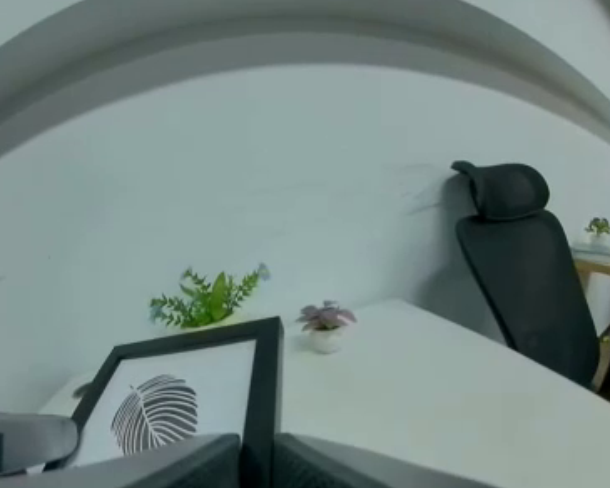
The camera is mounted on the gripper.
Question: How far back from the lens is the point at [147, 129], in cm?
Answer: Approximately 46.5 cm.

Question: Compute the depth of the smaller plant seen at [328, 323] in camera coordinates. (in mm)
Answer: About 383 mm.

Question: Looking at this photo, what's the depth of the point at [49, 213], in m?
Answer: Maybe 0.394 m.

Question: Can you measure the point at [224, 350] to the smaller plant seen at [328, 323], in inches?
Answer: About 10.5 in apart.

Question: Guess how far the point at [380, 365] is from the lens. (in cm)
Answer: I'd say 34.1 cm.

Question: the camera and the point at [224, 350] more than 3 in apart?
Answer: Yes

